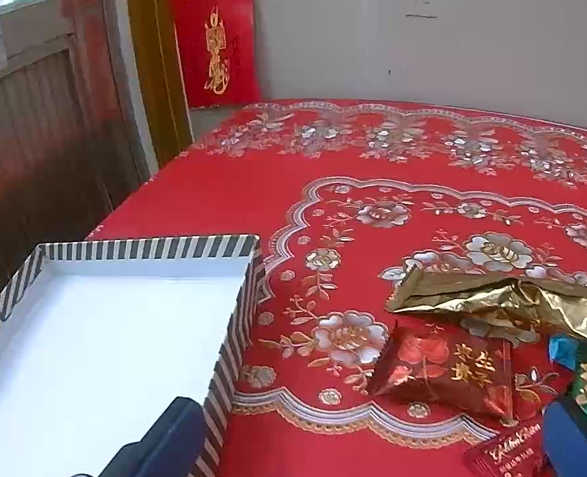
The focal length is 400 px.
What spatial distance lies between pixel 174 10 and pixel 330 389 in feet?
2.441

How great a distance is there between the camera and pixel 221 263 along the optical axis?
0.954 feet

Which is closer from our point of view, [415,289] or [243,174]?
[415,289]

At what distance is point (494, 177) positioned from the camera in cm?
39.9

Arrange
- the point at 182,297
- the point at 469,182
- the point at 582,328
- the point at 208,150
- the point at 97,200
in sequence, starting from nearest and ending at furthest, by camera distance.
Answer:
the point at 582,328, the point at 182,297, the point at 469,182, the point at 208,150, the point at 97,200

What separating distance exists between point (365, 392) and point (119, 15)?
0.716 m

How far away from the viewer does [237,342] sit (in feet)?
0.738

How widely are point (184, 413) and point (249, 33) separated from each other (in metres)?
0.686

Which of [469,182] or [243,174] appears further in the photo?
[243,174]

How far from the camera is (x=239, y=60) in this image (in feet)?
2.226

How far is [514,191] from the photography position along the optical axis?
37.1cm

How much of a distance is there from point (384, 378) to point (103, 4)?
72.5cm

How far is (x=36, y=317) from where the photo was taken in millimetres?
290

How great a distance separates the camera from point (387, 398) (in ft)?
0.663

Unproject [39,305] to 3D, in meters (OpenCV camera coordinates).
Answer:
(-0.230, 0.049, 0.302)

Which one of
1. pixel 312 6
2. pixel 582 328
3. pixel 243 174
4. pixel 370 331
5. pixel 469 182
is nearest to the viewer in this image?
pixel 582 328

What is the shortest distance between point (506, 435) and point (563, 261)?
0.601ft

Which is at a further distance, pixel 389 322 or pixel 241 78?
pixel 241 78

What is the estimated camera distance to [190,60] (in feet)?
2.358

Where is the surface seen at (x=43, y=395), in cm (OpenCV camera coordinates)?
(-18.2, 10.0, 22.6)

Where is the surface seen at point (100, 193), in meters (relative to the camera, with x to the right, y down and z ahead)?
(-0.349, -0.089, 0.656)

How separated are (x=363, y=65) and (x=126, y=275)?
1.699ft

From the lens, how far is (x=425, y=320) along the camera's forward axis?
0.802 feet
